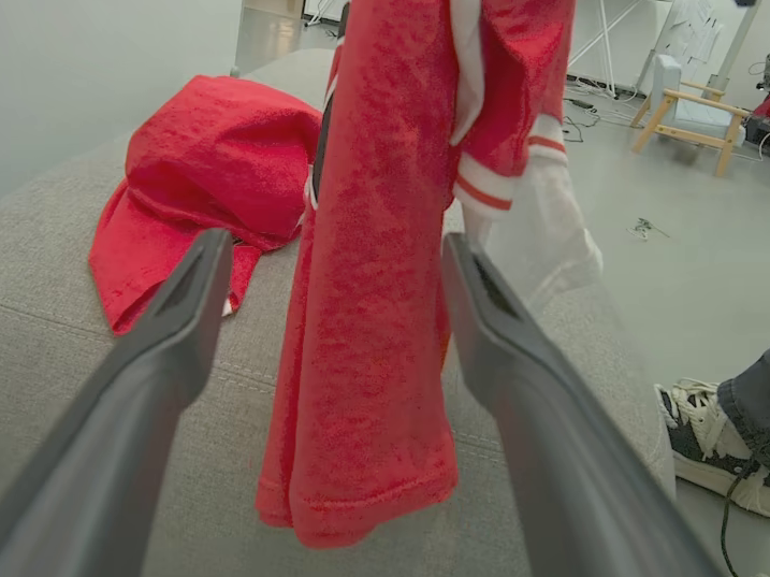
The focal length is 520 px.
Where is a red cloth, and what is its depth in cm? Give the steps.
Location: (221, 148)
Opposite edges: (122, 182), (283, 245)
Apparent size = sqrt((283 - 122)^2 + (245 - 182)^2) = 173 px
Physical size: about 11.7 cm
Depth = focal length * physical size / apparent size = 520 * 11.7 / 173 = 35.2 cm
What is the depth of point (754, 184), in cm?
226.6
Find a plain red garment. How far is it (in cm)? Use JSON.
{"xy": [451, 57], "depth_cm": 14.5}
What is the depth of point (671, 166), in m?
2.279
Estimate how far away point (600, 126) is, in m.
2.681
